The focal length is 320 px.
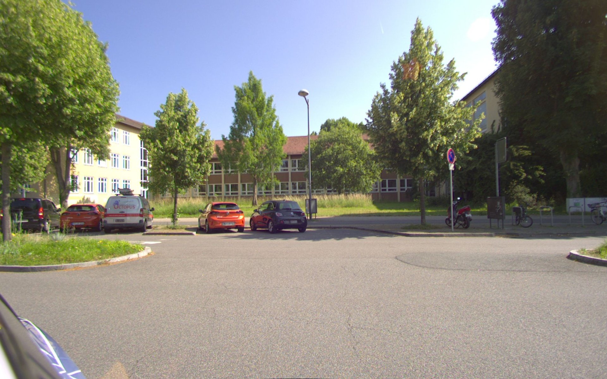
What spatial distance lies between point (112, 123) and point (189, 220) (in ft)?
48.8

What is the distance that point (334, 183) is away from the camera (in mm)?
33175

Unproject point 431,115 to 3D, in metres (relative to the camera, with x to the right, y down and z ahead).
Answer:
(5.42, -2.89, 12.87)

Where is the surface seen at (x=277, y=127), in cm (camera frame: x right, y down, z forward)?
(-236, -665, 3512)

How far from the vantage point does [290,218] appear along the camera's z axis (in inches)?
536

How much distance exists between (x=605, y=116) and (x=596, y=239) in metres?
12.5

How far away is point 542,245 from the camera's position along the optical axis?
8860mm

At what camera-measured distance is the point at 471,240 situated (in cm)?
1019

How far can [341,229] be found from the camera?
1648 centimetres

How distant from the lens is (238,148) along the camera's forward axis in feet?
106

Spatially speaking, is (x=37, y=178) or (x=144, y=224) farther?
(x=37, y=178)

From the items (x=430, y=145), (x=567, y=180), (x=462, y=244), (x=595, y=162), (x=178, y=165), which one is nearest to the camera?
(x=462, y=244)

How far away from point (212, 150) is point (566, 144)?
72.5 ft

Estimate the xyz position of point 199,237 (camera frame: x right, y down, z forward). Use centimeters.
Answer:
(-408, 195, 1297)

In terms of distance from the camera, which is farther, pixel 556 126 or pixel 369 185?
pixel 369 185

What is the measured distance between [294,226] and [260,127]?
2096 cm

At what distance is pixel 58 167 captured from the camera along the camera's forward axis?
33.5m

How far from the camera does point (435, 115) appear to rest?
12629 millimetres

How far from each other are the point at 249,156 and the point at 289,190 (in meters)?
20.8

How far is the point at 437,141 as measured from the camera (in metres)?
12.1

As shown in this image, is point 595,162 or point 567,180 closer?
point 567,180

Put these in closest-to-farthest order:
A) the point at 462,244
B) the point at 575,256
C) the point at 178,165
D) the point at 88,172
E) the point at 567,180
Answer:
the point at 575,256, the point at 462,244, the point at 178,165, the point at 567,180, the point at 88,172

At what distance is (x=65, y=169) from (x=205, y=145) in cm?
3134
